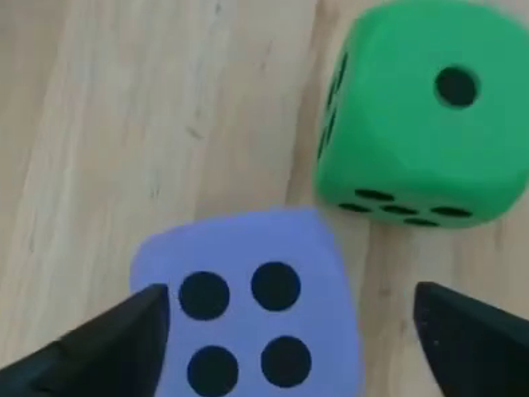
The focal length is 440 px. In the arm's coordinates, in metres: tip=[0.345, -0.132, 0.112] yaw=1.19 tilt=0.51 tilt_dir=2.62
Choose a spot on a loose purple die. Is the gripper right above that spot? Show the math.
Loose purple die: at (248, 327)
Spot straight below the gripper: (274, 296)
Offset right in the picture: about -0.009 m
Offset up in the picture: about -0.011 m
Picture right, in the arm's axes = (cos(yaw), sin(yaw)) = (cos(1.19), sin(1.19)) = (0.372, 0.928)
Picture up, in the arm's axes = (-sin(yaw), cos(yaw)) = (-0.928, 0.372)
Move = offset right * picture right + offset up * picture up = -0.009 * (0.372, 0.928) + (-0.011) * (-0.928, 0.372) = (0.007, -0.012) m
Goal = tip + move = (0.345, -0.132) + (0.007, -0.012) = (0.352, -0.144) m
Distance to move = sqrt(0.007^2 + (-0.012)^2) = 0.014 m
Lined up (within 0.02 m)? 0.014 < 0.02, so yes
